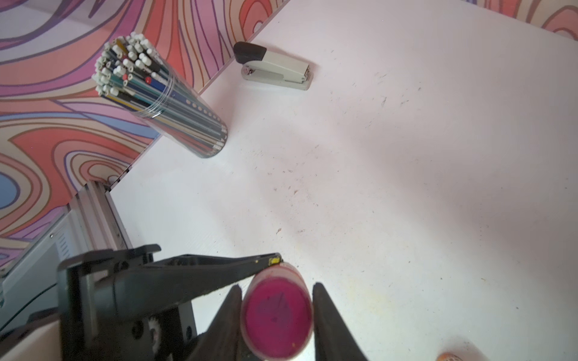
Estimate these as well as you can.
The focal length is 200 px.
Depth of the pink paint jar at (x=277, y=322) from the viewer? No need to be exact. The pink paint jar at (x=277, y=322) sits about 3 inches away.
distance from pixel (x=346, y=305) to pixel (x=358, y=47)? No need to be exact. Around 16 inches, point to point.
For pixel (x=111, y=333) and pixel (x=355, y=126), which is farther from the camera? Pixel (x=355, y=126) is the farther one.
Distance to pixel (x=360, y=173) exceeds distance to pixel (x=118, y=62) by how much? No need to be exact. Something like 3 inches.
How far does pixel (x=346, y=305) lie from the point of view of this shot? No need to be exact. 11 inches from the camera.
